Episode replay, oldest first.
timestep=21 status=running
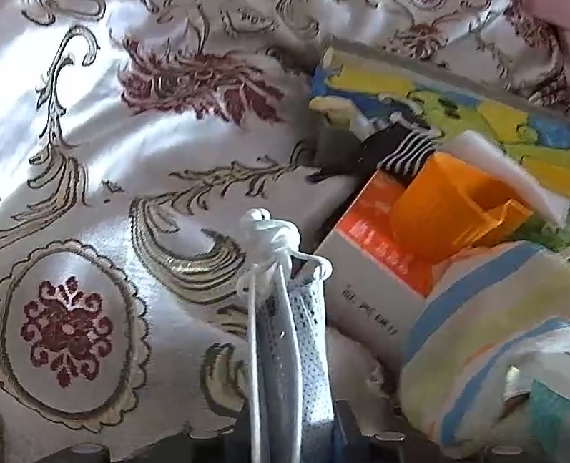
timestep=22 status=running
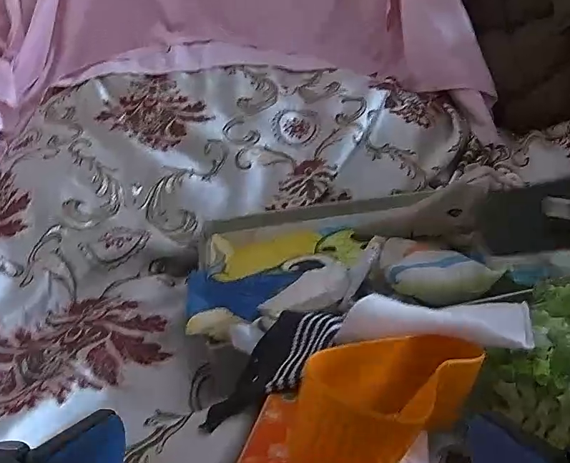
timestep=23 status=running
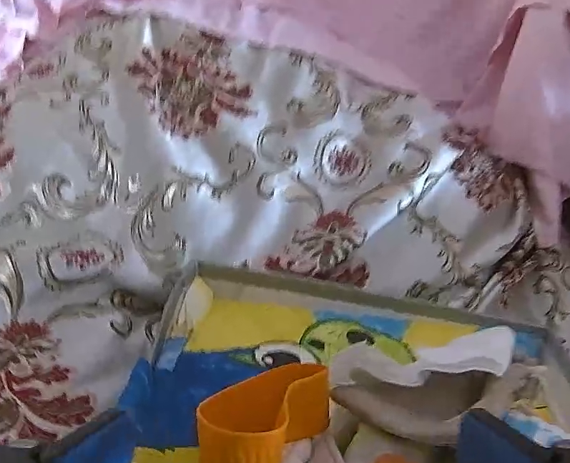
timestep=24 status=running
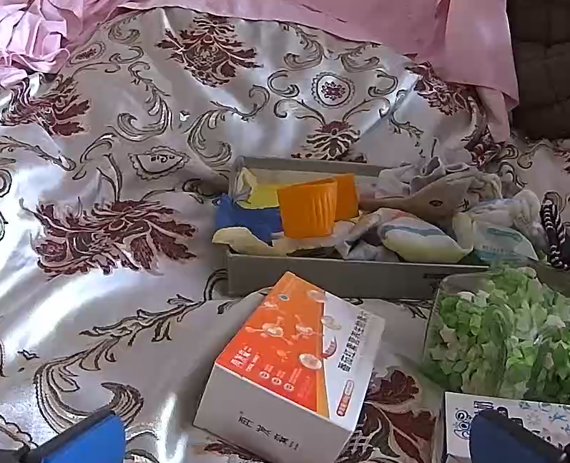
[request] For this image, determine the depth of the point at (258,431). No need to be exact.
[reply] 257 millimetres.
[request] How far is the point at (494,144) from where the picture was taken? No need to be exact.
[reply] 815 millimetres.
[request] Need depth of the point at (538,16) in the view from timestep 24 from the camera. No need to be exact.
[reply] 834 millimetres.
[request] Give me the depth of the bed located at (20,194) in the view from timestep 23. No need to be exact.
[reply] 449 millimetres.
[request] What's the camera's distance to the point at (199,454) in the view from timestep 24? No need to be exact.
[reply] 247 millimetres.
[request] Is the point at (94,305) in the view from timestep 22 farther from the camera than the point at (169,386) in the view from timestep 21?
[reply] Yes.
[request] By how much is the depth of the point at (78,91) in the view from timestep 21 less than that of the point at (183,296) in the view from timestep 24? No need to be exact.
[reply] 84 millimetres.
